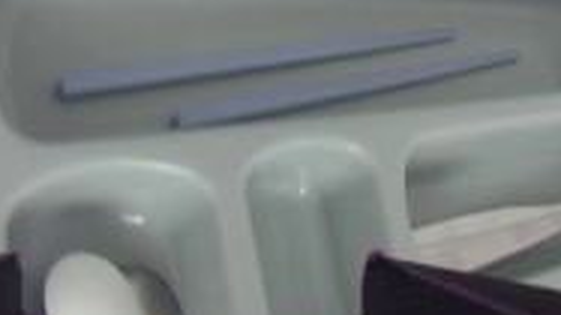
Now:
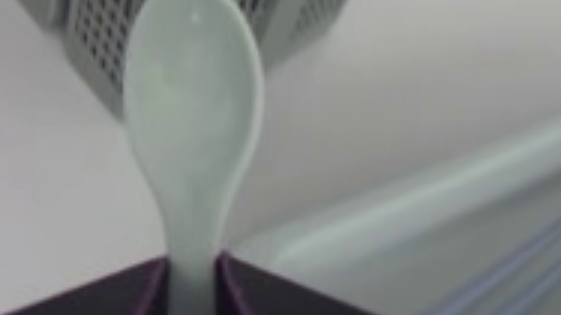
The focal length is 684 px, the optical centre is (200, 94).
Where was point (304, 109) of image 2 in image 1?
out of view
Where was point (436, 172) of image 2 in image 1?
out of view
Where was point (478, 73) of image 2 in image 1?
out of view
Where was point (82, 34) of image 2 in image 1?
out of view
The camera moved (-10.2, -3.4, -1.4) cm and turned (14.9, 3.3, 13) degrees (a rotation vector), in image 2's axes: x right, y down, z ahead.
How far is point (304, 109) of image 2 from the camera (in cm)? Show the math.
In image 1: out of view, so can't triangulate
Depth by eye ≈ 31.8 cm
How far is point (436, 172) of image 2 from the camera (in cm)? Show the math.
In image 1: out of view, so can't triangulate
Depth by eye ≈ 24.9 cm
